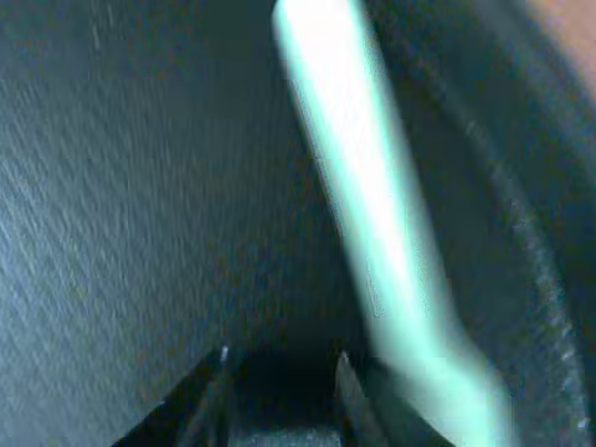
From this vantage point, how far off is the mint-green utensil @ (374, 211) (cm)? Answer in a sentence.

The camera sees the mint-green utensil @ (374, 211) at a depth of 10.3cm.

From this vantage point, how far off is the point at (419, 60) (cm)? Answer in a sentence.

The camera sees the point at (419, 60) at a depth of 11.1cm.

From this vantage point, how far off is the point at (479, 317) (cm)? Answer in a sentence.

The camera sees the point at (479, 317) at a depth of 10.8cm.

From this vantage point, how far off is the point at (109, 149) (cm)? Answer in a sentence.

The camera sees the point at (109, 149) at a depth of 10.1cm.

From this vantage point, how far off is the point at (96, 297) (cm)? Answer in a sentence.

The camera sees the point at (96, 297) at a depth of 9.9cm.

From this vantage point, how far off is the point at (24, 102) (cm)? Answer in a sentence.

The camera sees the point at (24, 102) at a depth of 10.0cm.

